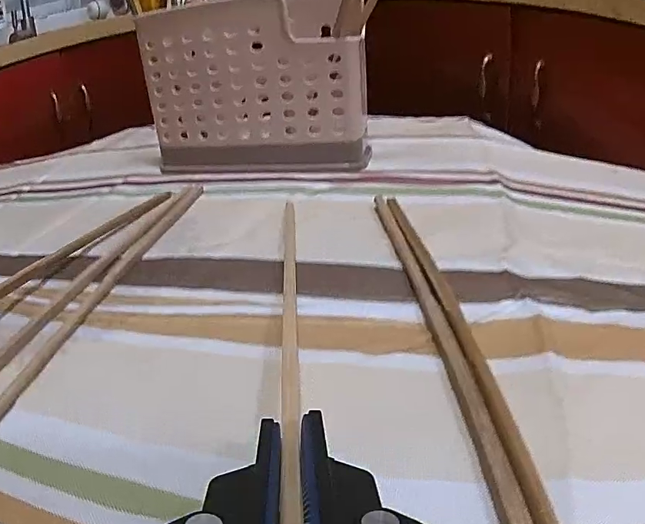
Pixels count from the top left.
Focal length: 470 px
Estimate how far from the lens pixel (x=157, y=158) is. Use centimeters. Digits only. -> 45.0
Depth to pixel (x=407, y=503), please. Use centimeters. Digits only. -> 12.6
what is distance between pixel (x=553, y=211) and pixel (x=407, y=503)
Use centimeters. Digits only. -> 23.9
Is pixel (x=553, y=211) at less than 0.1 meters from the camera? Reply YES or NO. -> NO
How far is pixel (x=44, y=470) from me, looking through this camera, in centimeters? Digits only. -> 13.6
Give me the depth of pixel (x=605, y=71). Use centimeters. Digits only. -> 52.5
